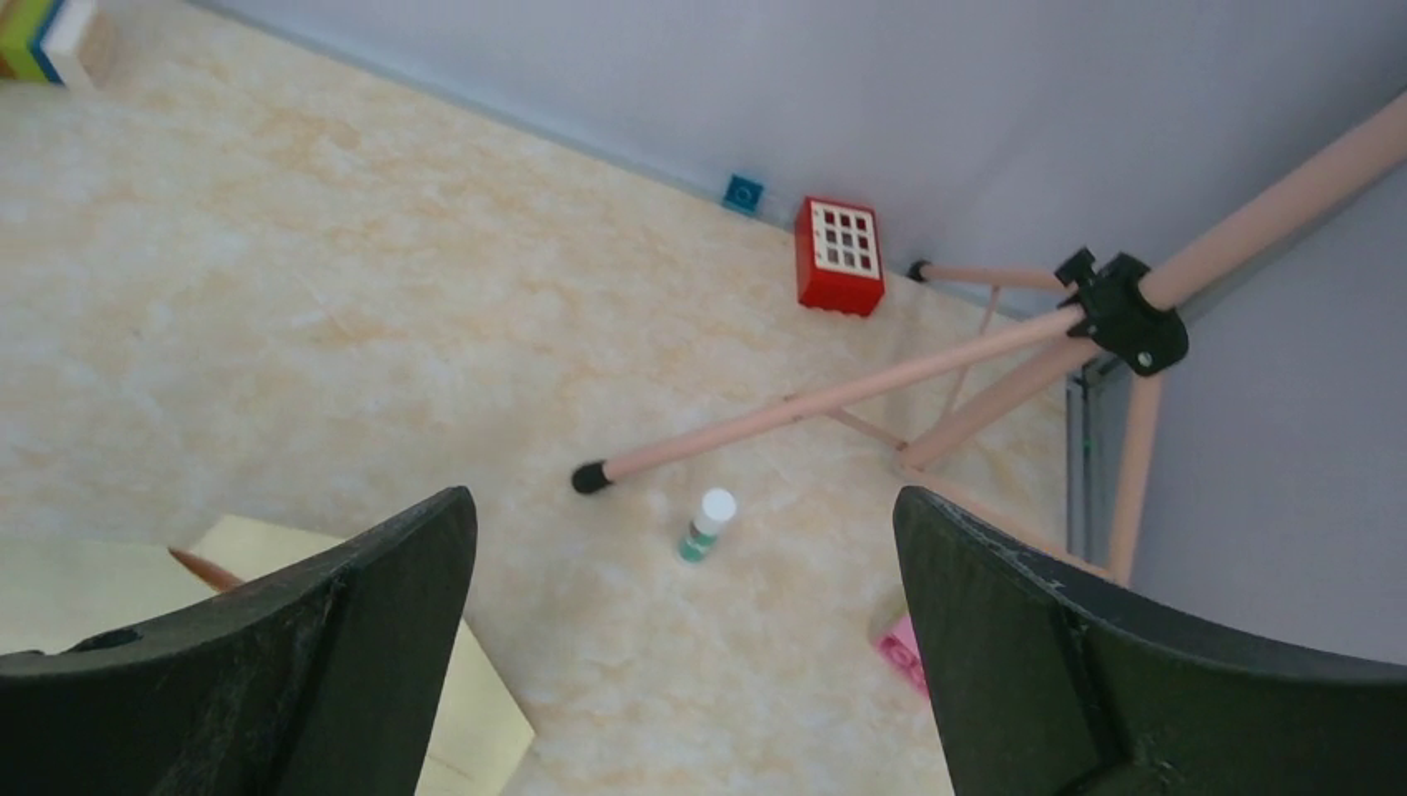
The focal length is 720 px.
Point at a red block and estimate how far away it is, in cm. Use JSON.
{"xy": [837, 232], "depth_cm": 60.3}
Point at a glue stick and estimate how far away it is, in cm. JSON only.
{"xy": [715, 506], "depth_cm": 39.6}
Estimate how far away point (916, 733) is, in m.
0.44
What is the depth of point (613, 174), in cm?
62.7
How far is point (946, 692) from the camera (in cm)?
12.0
